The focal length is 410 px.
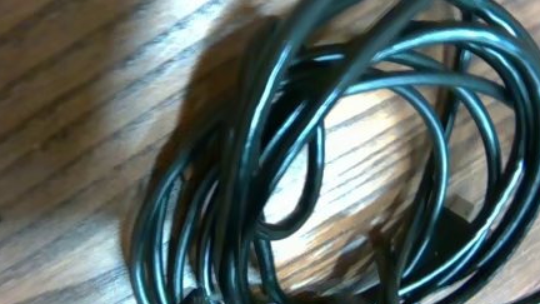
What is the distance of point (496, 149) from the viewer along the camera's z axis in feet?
0.433

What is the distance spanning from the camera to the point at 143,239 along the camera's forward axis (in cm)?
10.3

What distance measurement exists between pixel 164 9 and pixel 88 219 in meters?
0.053

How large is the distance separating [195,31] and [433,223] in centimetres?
10.0

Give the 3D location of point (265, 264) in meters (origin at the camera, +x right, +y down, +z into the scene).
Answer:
(-0.001, 0.033, 0.118)

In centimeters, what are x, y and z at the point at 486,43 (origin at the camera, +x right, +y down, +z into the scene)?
(5.5, -2.8, 10.3)

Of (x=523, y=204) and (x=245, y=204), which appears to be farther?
(x=523, y=204)

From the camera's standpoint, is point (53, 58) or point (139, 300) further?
point (139, 300)

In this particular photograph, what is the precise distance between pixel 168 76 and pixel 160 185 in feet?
0.087

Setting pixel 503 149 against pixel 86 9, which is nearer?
pixel 86 9

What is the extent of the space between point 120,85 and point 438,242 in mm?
116

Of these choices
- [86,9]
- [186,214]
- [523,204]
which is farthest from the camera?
[523,204]

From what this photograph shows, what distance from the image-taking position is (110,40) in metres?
0.085

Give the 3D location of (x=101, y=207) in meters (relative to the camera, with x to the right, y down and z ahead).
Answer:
(-0.041, 0.013, 0.099)

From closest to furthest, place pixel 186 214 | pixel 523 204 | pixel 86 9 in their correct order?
pixel 86 9 → pixel 186 214 → pixel 523 204

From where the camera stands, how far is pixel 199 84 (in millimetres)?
96

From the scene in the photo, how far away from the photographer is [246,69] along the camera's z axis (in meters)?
0.094

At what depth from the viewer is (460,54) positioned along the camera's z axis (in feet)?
0.391

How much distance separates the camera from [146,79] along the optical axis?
0.299 ft

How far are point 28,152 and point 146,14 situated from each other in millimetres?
39

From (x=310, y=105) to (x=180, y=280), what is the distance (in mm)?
59

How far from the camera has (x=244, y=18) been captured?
9.4cm

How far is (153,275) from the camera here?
0.350ft
